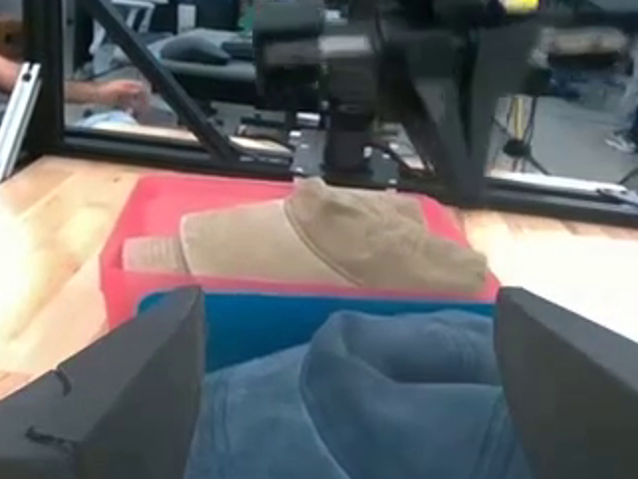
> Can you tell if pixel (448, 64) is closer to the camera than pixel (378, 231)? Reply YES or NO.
YES
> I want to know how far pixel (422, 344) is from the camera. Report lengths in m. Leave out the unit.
0.295
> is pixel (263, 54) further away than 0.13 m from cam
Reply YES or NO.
YES
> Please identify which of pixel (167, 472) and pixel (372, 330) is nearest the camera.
pixel (167, 472)
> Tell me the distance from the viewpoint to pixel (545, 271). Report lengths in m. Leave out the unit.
0.624
